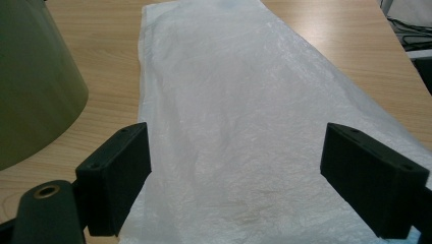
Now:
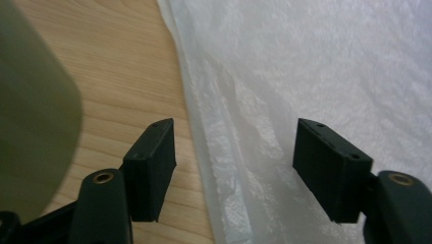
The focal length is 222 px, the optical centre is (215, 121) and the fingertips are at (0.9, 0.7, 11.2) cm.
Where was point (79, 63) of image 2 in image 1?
[91, 78]
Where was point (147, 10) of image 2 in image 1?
[132, 54]
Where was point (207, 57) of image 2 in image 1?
[154, 71]
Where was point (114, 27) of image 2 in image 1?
[113, 62]
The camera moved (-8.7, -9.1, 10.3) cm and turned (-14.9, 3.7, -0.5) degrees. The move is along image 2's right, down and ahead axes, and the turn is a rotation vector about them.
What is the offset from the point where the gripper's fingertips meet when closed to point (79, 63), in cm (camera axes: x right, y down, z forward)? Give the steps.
Match in image 1: (91, 78)
Lens distortion: small
Corrected for the turn = (91, 78) rotated by (14.9, -3.7, 0.5) degrees = (59, 9)
Shift in y = 9 - 63 = -54 px
Pixels from centre = 9 - 121 = -112 px
Depth = (focal length × move down - pixels from centre × move ahead) / shift = (222 × (-9.1) - (-112) × 10.3) / (-54) = (-2020.2 - (-1153.6)) / (-54) = -866.6 / (-54) = 16.0 cm
Right of the camera = (x - centre x) × depth / focal length = (79 - 215) × 16.0 / 222 = -9.8 cm
Down from the camera = (y - centre y) × depth / focal length = (63 - 121) × 16.0 / 222 = -4.2 cm
From the fingertips = (right, down, depth) - fingertips = (-9.8, -4.2, 16.0) - (0.9, 0.7, 11.2) = (-10.7, -4.9, 4.8) cm
Would the fingertips close on that exact spot? no
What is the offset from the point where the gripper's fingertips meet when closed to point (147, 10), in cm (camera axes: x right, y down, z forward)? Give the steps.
Match in image 1: (132, 54)
Lens distortion: small
Corrected for the turn = (132, 54) rotated by (14.9, -3.7, 0.5) degrees = (104, -20)
Shift in x = 104 - 147 = -43 px
Pixels from centre = 104 - 215 = -111 px
Depth = (focal length × move right - pixels from centre × move ahead) / shift = (222 × (-8.7) - (-111) × 10.3) / (-43) = (-1931.4 - (-1143.3)) / (-43) = -788.1 / (-43) = 18.3 cm
Right of the camera = (x - centre x) × depth / focal length = (147 - 215) × 18.3 / 222 = -5.6 cm
Down from the camera = (y - centre y) × depth / focal length = (10 - 121) × 18.3 / 222 = -9.2 cm
From the fingertips = (right, down, depth) - fingertips = (-5.6, -9.2, 18.3) - (0.9, 0.7, 11.2) = (-6.5, -9.9, 7.1) cm
Would the fingertips close on that exact spot? no
